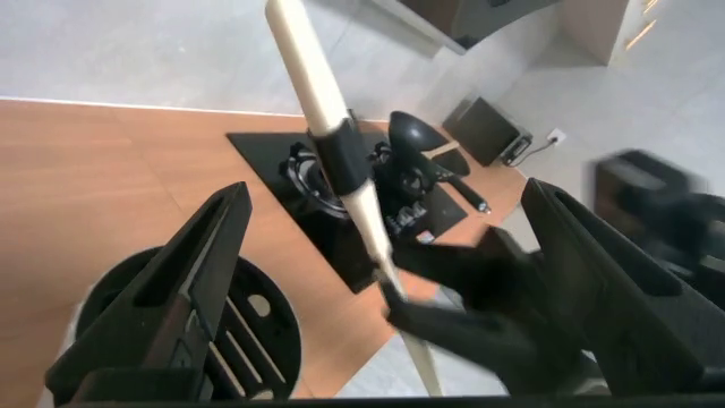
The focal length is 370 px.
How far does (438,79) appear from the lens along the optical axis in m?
1.316

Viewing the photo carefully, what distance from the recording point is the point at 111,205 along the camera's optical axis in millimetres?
486

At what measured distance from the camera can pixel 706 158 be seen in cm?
144.7

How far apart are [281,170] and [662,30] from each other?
164.3cm

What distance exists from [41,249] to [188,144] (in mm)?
330

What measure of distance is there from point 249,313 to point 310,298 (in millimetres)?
343

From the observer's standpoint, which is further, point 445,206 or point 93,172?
point 445,206

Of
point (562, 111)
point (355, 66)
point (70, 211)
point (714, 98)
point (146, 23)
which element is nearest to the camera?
point (70, 211)

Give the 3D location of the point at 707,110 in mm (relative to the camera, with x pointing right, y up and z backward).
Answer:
(1333, 375, -1413)

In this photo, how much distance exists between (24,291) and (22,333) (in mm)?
45

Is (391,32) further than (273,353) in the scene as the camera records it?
Yes

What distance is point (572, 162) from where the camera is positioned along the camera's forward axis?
181.7cm

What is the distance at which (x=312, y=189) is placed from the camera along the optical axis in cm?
81.5

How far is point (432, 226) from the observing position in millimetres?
947

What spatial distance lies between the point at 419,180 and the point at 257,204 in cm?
40.1

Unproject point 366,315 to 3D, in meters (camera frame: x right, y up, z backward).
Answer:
(0.005, -0.193, -0.655)

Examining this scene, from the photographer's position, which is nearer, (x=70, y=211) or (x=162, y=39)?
(x=70, y=211)

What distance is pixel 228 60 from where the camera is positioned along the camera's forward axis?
74.5 centimetres

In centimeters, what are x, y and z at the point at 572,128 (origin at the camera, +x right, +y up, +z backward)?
(102.8, 38.7, -180.2)

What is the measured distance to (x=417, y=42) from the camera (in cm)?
104.4

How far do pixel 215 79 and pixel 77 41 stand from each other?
0.820 feet

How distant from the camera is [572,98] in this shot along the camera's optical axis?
178.5 cm

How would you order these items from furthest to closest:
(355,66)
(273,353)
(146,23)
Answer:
(355,66), (146,23), (273,353)
